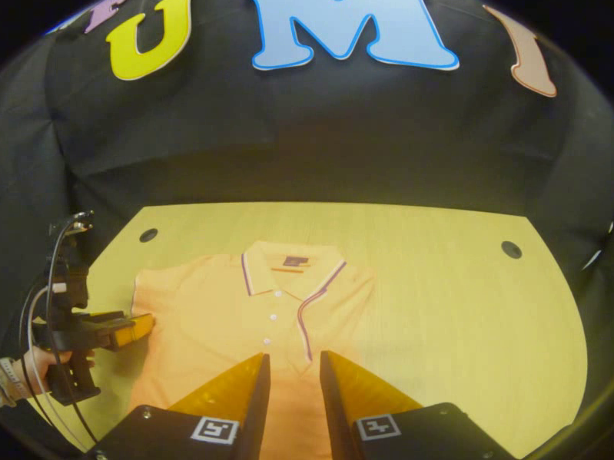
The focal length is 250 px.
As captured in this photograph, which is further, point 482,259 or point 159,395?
point 482,259

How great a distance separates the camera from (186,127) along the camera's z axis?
0.479 m

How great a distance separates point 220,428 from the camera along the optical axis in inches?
2.06

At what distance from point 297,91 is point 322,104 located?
0.055 meters

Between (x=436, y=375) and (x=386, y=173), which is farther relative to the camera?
(x=386, y=173)

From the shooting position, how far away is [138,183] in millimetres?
603

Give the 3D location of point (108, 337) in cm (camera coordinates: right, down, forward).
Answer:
(-24.3, 14.2, 19.9)

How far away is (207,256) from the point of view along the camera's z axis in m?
0.434

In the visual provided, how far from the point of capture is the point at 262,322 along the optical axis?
0.324 metres

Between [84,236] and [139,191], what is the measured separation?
0.425m

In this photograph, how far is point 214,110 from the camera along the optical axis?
0.445 metres

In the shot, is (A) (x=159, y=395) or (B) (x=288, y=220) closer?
(A) (x=159, y=395)

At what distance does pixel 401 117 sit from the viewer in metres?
0.406

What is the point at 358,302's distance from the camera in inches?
12.75

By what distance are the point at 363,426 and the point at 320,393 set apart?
0.219 meters

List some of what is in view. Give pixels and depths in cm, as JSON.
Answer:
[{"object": "shirt", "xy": [215, 318], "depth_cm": 32.8}, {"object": "table", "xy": [453, 318], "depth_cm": 30.1}]

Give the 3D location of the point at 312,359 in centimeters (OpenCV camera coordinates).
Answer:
(0.9, 17.7, 26.1)

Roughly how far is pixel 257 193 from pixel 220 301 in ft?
1.113
